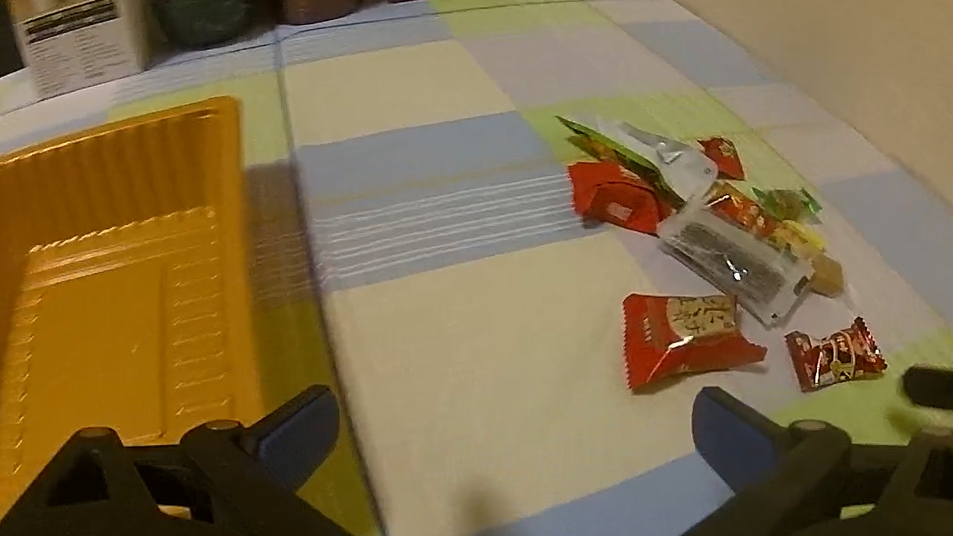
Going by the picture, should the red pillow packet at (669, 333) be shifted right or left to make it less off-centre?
Left.
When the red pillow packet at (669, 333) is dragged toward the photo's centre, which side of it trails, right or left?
Right.
